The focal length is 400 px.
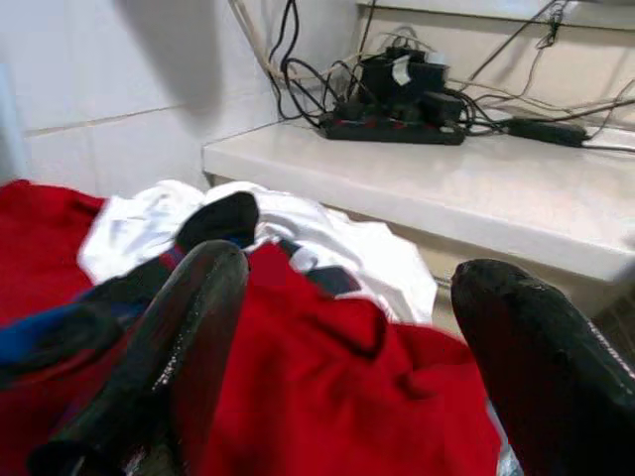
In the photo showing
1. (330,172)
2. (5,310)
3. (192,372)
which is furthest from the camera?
(330,172)

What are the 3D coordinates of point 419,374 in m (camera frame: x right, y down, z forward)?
(0.051, 0.071, 0.205)

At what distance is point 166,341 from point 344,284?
0.23 m

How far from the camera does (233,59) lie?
52.8 cm

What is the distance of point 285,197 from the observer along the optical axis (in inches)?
13.60

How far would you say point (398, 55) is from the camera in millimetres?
782

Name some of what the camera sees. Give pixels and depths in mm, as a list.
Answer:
- black power strip (392, 128): 651 mm

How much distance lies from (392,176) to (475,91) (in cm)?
48.2

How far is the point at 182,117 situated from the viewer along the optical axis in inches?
18.50

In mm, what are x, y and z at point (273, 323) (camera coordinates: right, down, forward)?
(-25, 48, 219)

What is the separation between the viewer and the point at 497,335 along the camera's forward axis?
79mm

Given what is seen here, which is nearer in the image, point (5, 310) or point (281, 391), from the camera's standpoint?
point (281, 391)

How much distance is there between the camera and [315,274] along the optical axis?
0.954 feet

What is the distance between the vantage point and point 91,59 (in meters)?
0.35

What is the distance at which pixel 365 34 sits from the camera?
0.88 metres

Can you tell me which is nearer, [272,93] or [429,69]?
[272,93]

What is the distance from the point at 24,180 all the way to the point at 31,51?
99 mm

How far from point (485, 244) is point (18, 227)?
1.353ft
